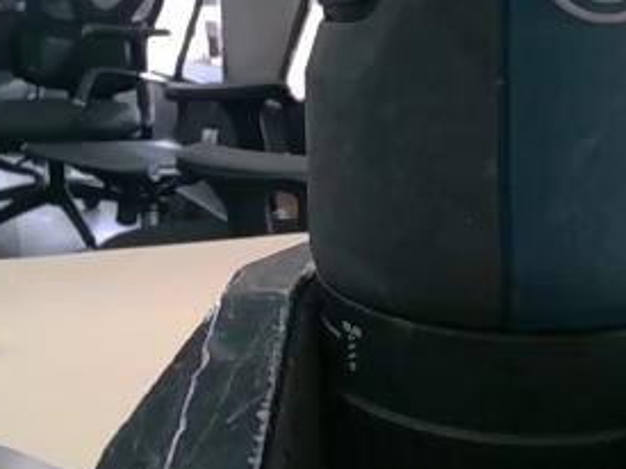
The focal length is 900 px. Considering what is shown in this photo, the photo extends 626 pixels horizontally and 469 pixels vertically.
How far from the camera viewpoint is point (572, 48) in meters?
0.062

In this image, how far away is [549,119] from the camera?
0.063 meters

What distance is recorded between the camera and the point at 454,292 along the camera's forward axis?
0.224 feet

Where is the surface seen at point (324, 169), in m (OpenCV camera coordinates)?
(0.001, -0.005, 0.075)

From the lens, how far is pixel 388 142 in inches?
2.68

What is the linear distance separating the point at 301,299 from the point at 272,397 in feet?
0.054

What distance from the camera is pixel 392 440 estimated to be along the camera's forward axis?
0.075 m

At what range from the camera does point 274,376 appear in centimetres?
6.9

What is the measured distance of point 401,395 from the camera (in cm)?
7.3

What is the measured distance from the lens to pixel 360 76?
6.8 centimetres

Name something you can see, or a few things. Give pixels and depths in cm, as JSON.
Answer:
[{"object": "electric screwdriver", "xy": [513, 83], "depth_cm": 6.3}]

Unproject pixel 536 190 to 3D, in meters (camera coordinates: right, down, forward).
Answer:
(0.016, -0.003, 0.064)

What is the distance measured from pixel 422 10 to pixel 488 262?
1.9 centimetres
